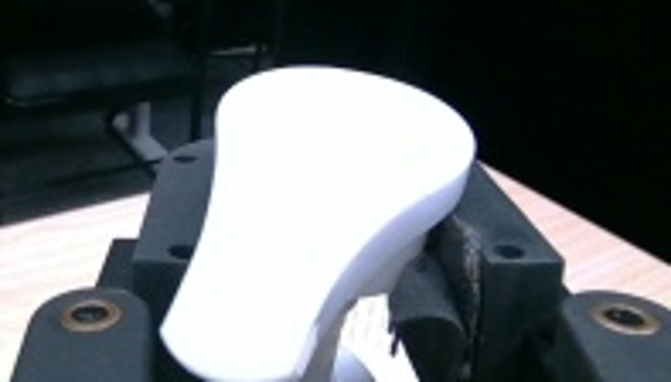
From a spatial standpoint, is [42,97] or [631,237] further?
[631,237]

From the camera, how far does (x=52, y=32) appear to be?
134.5 cm

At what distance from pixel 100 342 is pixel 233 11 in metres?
2.46

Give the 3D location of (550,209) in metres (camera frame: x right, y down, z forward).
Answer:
(0.173, 0.015, 0.631)

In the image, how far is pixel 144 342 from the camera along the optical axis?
69 millimetres

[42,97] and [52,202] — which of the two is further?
[52,202]

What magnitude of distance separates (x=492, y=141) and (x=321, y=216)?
1521mm

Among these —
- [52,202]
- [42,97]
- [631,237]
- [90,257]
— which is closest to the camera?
[90,257]

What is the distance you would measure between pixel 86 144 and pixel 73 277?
154.1 cm

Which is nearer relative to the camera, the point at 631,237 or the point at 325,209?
the point at 325,209

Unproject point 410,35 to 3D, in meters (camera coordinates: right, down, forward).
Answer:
(0.152, -0.324, 1.561)

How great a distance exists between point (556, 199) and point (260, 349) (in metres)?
1.47

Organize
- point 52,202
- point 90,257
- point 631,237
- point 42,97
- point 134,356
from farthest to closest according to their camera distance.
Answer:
1. point 52,202
2. point 631,237
3. point 42,97
4. point 90,257
5. point 134,356

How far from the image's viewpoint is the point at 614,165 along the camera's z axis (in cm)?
136.9

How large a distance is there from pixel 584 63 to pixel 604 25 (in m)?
0.07

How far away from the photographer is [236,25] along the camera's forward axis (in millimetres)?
2473

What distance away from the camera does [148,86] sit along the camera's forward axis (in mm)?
1342

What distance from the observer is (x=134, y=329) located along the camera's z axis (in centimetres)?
7.1

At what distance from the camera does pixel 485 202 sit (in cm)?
9.8

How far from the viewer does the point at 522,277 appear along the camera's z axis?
0.08 metres

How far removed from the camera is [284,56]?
1520 mm

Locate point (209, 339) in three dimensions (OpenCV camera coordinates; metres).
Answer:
(-0.013, 0.015, 0.073)
